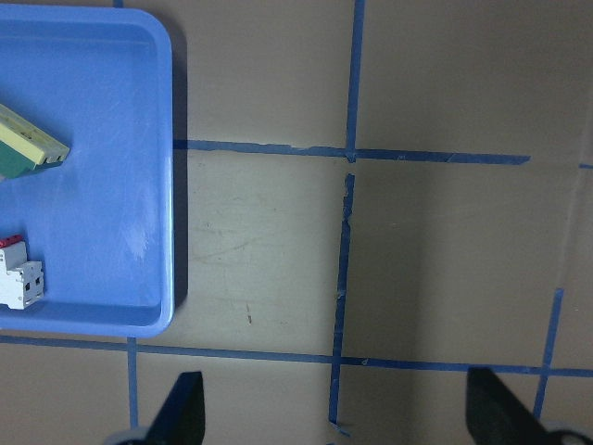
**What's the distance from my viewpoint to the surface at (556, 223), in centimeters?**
45.8 centimetres from the camera.

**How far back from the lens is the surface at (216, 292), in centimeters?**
The depth is 48.7 centimetres.

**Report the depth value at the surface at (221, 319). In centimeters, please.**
Around 49.3 centimetres.

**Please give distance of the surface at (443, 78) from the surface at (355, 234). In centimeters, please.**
I get 18.2 centimetres.

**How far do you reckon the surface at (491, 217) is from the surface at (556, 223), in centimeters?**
Somewhere around 7.0 centimetres.

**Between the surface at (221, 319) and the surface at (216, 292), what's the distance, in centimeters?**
Around 3.3 centimetres, point to point.

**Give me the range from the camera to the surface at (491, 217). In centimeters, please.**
Its depth is about 45.9 centimetres.

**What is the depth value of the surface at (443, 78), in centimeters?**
Estimated at 43.1 centimetres.

